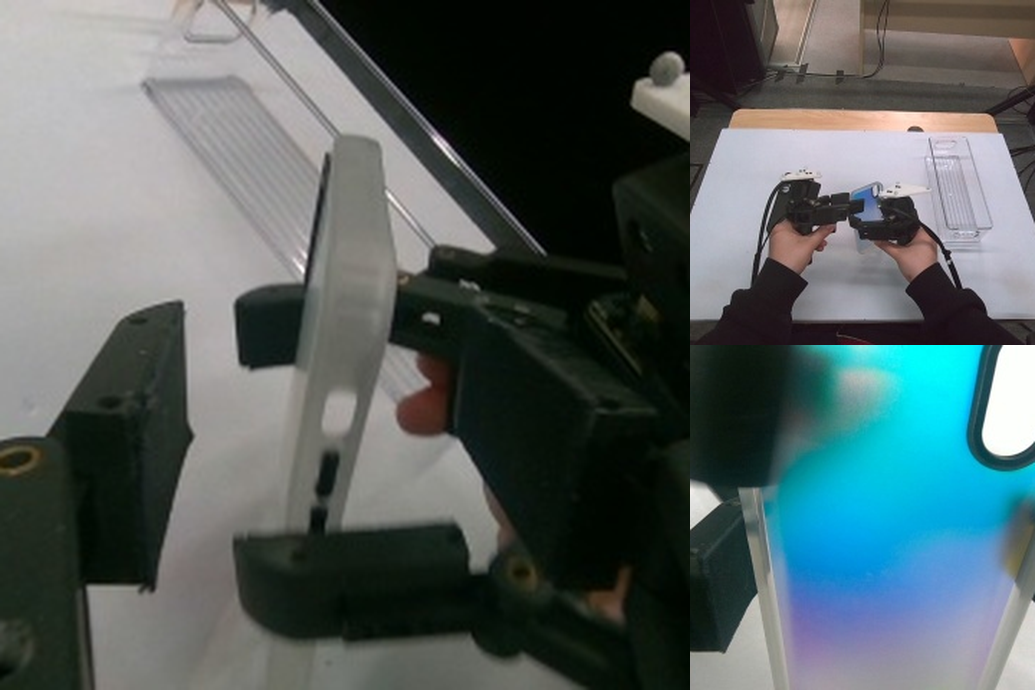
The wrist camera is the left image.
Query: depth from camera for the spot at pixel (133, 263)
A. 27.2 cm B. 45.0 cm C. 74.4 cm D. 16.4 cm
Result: A.
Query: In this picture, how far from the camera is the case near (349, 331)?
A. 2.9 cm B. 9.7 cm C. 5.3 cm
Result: B.
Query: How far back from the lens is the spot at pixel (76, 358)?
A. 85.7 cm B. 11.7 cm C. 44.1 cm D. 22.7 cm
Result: D.
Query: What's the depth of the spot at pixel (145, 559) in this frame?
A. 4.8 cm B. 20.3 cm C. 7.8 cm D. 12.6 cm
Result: C.
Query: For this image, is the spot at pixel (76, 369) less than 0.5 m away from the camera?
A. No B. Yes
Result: B.
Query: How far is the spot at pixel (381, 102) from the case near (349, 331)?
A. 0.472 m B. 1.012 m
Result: A.
